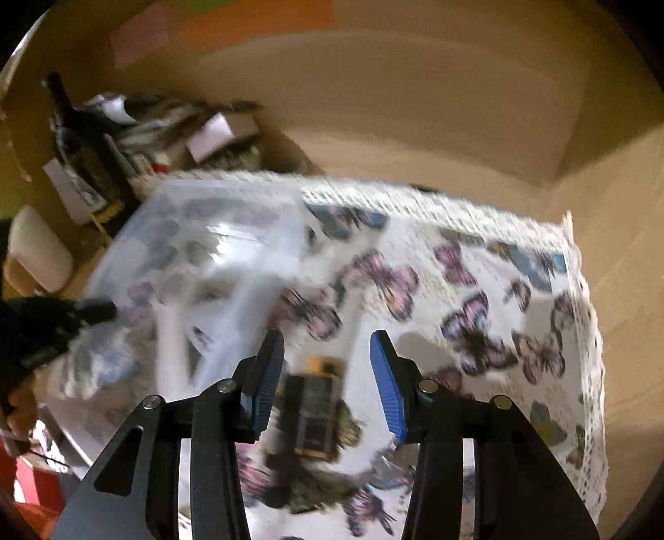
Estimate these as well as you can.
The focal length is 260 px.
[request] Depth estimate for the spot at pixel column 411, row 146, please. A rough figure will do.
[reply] 29 cm
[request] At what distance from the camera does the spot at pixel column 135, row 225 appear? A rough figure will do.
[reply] 20 cm
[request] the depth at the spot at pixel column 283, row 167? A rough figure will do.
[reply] 36 cm
